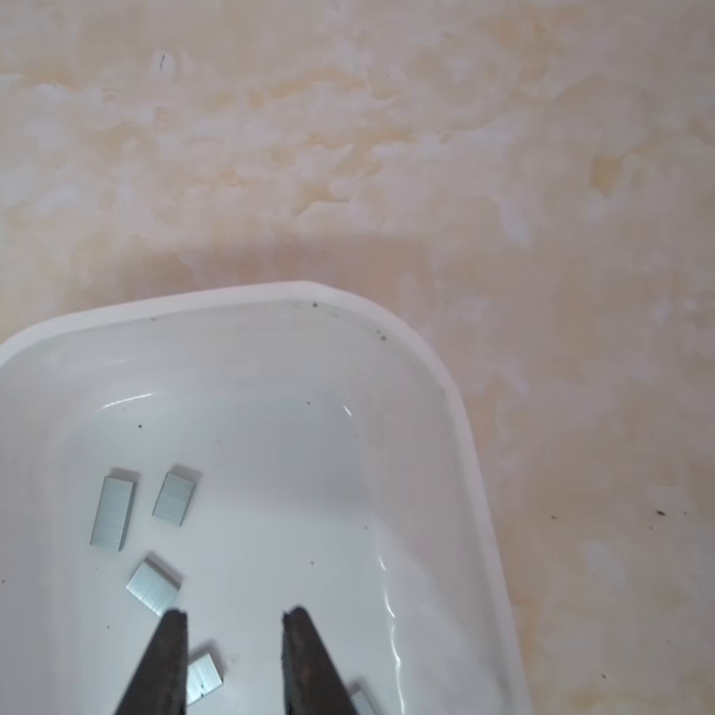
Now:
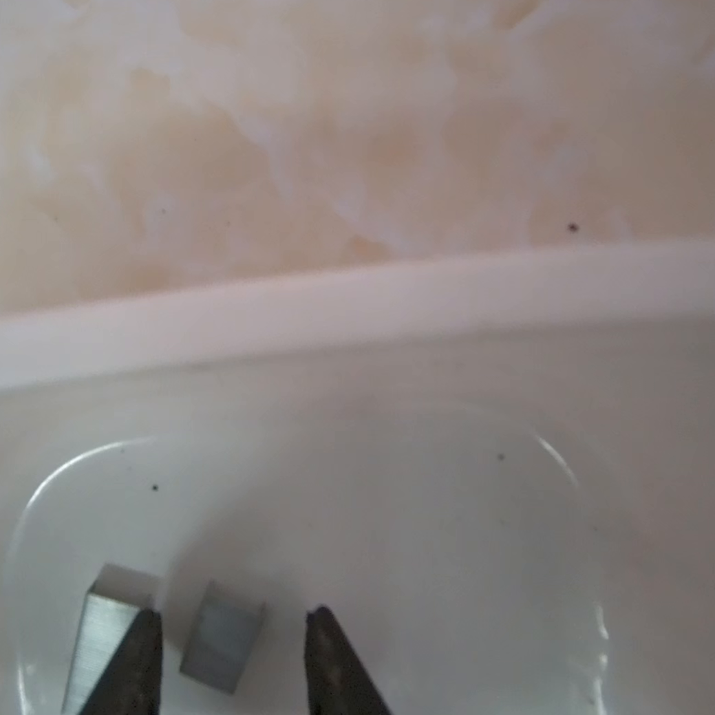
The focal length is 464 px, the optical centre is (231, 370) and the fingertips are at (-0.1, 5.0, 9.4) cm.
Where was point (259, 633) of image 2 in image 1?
[192, 495]
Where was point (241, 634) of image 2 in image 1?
[183, 494]
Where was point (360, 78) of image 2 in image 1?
[234, 237]
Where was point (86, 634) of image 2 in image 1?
[105, 499]
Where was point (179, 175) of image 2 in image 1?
[152, 279]
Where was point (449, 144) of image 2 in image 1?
[275, 264]
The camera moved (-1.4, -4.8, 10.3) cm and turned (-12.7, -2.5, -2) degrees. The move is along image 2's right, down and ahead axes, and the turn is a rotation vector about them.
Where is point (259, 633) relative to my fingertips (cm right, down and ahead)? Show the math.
In image 1: (192, 495)
Lens distortion: small
Without the rotation = (192, 495) rotated by (12.7, 2.5, 2) degrees = (211, 388)
Shift in y = 388 - 633 = -245 px
Pixels from centre = 388 - 370 = 18 px
Depth = (focal length · move down - pixels from centre · move ahead) / shift = (464 · (-4.8) - 18 · 10.3) / (-245) = (-2227.2 - 185.4) / (-245) = -2412.6 / (-245) = 9.8 cm
Right of the camera ≈ 0.6 cm
Down from the camera ≈ 5.3 cm
From the fingertips = (right, down, depth) - fingertips = (0.6, 5.3, 9.8) - (-0.1, 5.0, 9.4) = (0.7, 0.3, 0.4) cm
Between the fingers? yes
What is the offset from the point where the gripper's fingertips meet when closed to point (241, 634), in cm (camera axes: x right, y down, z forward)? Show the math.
In image 1: (183, 494)
Lens distortion: small
Without the rotation = (183, 494) rotated by (12.7, 2.5, 2) degrees = (202, 387)
Shift in y = 387 - 634 = -247 px
Pixels from centre = 387 - 370 = 17 px
Depth = (focal length · move down - pixels from centre · move ahead) / shift = (464 · (-4.8) - 17 · 10.3) / (-247) = (-2227.2 - 175.1) / (-247) = -2402.3 / (-247) = 9.7 cm
Right of the camera ≈ 0.2 cm
Down from the camera ≈ 5.2 cm
From the fingertips = (right, down, depth) - fingertips = (0.2, 5.2, 9.7) - (-0.1, 5.0, 9.4) = (0.3, 0.2, 0.3) cm
Between the fingers? yes
